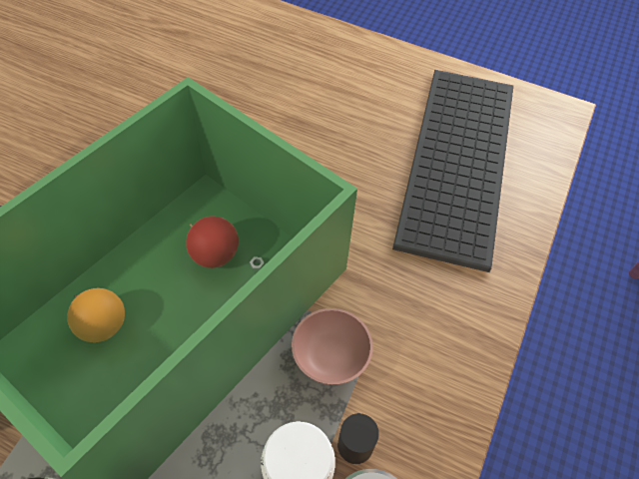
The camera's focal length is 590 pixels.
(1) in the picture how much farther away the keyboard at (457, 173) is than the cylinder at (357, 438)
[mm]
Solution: 247
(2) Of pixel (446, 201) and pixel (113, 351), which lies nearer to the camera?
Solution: pixel (113, 351)
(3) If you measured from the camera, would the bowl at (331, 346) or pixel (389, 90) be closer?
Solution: bowl at (331, 346)
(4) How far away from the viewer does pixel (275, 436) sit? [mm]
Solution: 554
